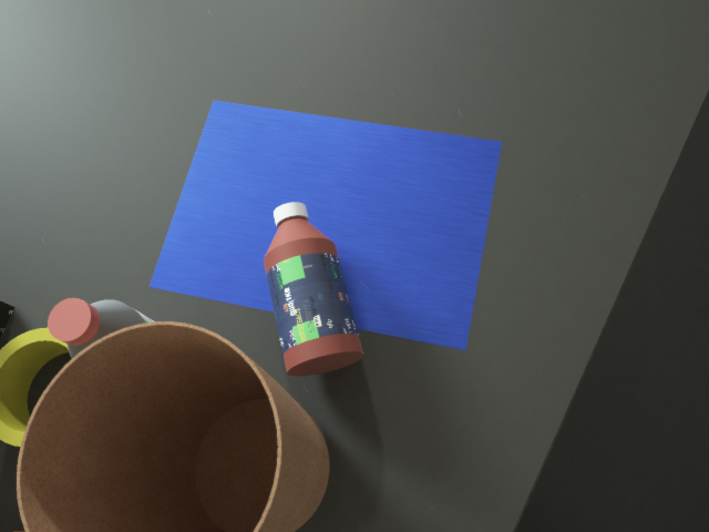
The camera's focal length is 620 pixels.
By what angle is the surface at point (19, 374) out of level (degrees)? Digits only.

90

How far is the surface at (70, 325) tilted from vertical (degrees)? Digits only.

90

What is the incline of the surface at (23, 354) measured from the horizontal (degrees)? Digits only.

89

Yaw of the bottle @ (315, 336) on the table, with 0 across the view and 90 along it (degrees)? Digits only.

76

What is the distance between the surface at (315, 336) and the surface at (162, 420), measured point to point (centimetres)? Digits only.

13

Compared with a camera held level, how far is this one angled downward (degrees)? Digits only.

70

